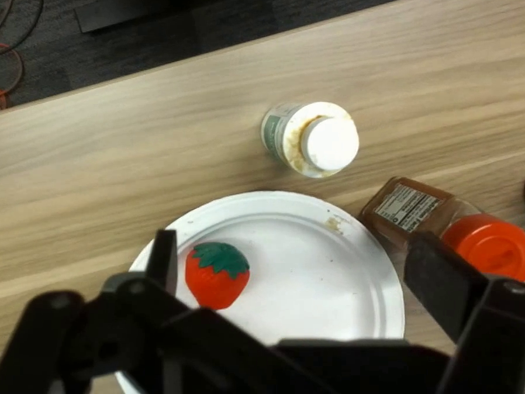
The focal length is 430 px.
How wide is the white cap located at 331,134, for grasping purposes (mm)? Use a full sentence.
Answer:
From the image, the width of the white cap located at 331,134 is estimated at 29 millimetres.
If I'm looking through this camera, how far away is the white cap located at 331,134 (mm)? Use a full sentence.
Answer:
The distance between the lens and the white cap located at 331,134 is 214 millimetres.
